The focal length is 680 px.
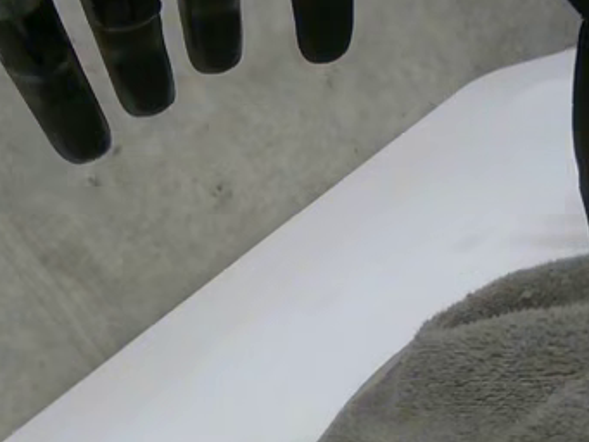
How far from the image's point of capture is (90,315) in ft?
2.266

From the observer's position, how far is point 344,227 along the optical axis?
0.678 meters

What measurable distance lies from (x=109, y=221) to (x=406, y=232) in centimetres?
30.7

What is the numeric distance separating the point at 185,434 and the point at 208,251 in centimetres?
32.5

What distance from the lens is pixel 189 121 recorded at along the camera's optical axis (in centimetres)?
75.5

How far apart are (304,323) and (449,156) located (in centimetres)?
29.3

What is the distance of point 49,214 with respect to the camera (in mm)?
676

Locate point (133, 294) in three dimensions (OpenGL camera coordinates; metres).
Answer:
(-0.166, -0.077, -0.714)

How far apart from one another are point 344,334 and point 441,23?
62.0cm

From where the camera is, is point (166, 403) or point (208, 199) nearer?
point (166, 403)

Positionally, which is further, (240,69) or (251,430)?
(240,69)

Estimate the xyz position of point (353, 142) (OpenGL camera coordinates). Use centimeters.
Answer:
(7.5, 9.7, -86.9)

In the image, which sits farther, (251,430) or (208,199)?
(208,199)

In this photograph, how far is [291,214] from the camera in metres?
0.814

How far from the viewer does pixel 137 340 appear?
69.4 cm

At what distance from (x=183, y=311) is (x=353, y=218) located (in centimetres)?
19.8

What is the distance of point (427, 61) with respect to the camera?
941mm

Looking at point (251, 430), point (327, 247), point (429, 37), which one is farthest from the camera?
point (429, 37)

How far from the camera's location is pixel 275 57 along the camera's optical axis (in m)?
0.814

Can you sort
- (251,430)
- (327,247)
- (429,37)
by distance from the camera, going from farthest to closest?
(429,37), (327,247), (251,430)

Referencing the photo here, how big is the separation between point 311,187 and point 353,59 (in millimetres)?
173

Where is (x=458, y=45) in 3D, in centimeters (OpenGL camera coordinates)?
(23.1, 24.5, -97.1)

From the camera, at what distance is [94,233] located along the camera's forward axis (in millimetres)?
696
